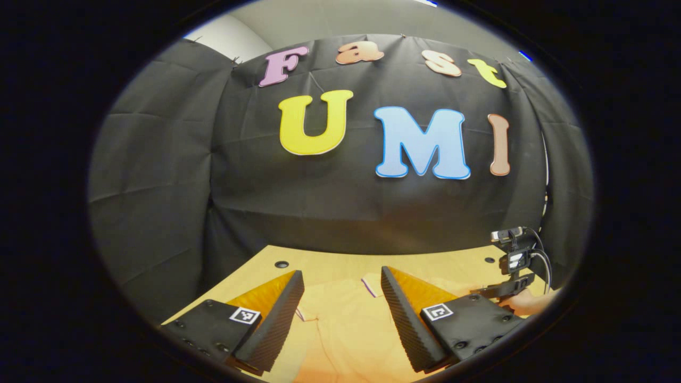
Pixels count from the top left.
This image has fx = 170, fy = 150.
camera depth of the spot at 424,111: 604mm
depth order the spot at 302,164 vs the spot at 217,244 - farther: the spot at 217,244
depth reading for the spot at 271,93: 719mm
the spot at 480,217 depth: 607mm
